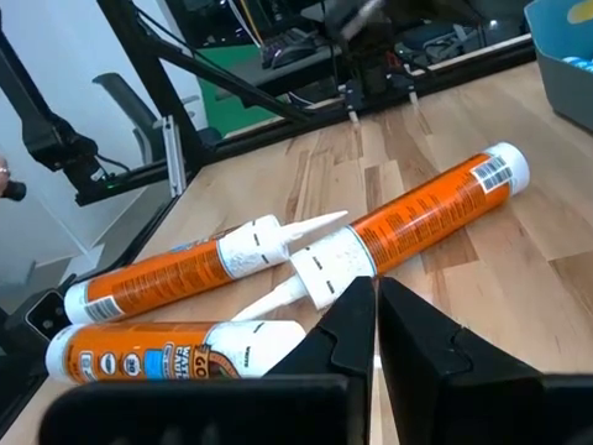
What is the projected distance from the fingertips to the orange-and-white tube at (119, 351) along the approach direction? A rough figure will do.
157 mm
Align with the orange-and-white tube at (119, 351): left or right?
left
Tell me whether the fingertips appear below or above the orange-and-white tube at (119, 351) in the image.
above
